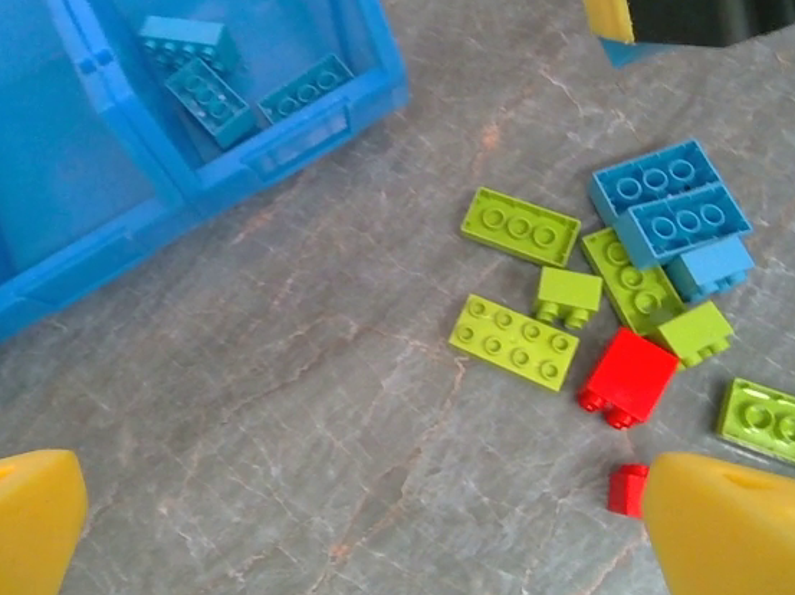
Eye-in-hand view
- If the red lego at 631,375 stays put and the lime green lego at 492,332 is nudged sideways toward it, is the lime green lego at 492,332 nudged left or right?
- right
- A vertical partition drawn in the image halfway between the lime brick at 644,299 and the lime green lego at 492,332 splits the picture in two. Which part holds the lime green lego at 492,332: right or left?
- left
- Holding the gripper still, which way must the lime brick at 644,299 be shifted, right or left as the camera sees it, to end up at the gripper?
- left
- Scanning the camera image from right to left, does the red lego at 631,375 show up earlier than the gripper?
- yes
